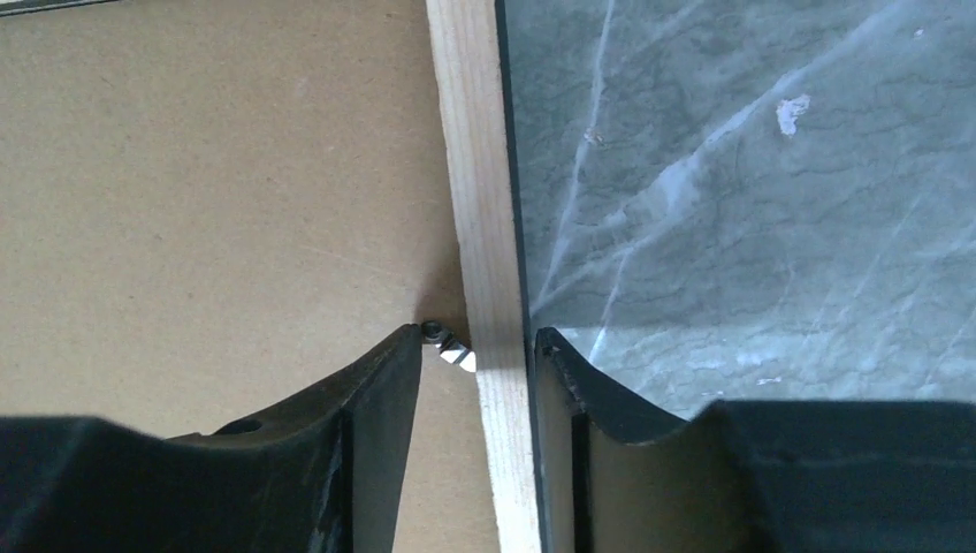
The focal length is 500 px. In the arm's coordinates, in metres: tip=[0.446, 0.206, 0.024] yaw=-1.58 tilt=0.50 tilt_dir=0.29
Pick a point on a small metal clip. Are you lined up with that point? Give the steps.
Small metal clip: pixel (456, 351)
Where the gripper would land: (477, 336)
Gap right in the picture ≈ -0.009 m
Gap up in the picture ≈ -0.010 m
Picture right, in the arm's axes = (cos(yaw), sin(yaw)) = (cos(-1.58), sin(-1.58)) = (-0.009, -1.000)
Picture up, in the arm's axes = (-sin(yaw), cos(yaw)) = (1.000, -0.009)
Move = gap right × picture right + gap up × picture up = -0.009 × (-0.009, -1.000) + (-0.010) × (1.000, -0.009) = (-0.010, 0.009) m
Goal = tip + move = (0.446, 0.206) + (-0.010, 0.009) = (0.436, 0.215) m
Distance to move = √((-0.010)² + 0.009²) = 0.013 m
Lined up (within 0.02 m)? 0.013 < 0.02, so yes
